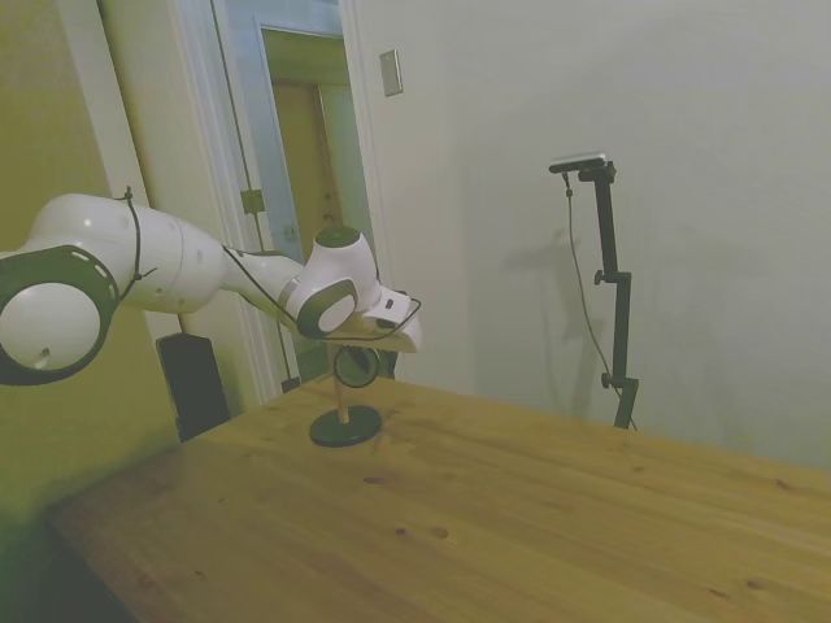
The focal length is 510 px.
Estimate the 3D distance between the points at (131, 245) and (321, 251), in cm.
29.2
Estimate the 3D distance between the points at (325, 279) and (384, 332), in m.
0.190
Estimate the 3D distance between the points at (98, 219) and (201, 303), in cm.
14.1
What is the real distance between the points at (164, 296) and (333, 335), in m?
0.418
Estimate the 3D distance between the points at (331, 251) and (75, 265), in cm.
36.6
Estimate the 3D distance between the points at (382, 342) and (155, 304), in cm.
43.1
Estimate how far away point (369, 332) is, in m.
0.908
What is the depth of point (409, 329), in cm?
86.7
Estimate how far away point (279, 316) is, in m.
0.761
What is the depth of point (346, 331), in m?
0.922
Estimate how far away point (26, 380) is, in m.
0.390
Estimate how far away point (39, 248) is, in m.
0.452
